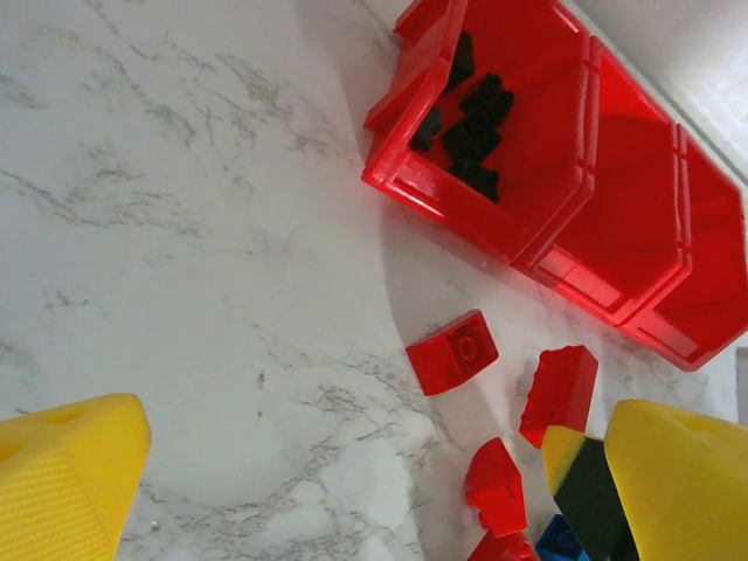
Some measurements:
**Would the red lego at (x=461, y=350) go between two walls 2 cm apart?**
no

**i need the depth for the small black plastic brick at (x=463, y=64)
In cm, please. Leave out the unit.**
31

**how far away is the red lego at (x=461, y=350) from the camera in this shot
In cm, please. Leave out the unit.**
27

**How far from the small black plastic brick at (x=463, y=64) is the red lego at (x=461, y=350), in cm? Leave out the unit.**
20

